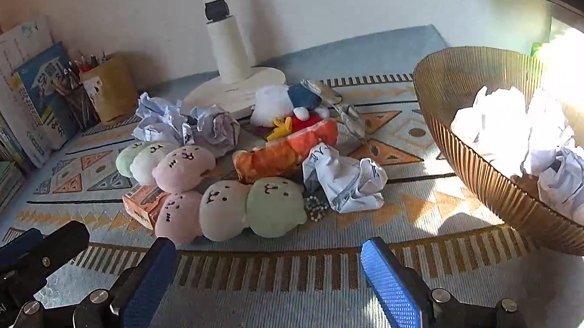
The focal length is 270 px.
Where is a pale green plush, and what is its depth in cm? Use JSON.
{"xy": [275, 200], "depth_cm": 17.4}
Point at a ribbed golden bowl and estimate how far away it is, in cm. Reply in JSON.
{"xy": [450, 77], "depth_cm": 21.3}
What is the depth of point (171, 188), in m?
0.195
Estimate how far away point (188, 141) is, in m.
0.240
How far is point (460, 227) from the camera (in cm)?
14.8
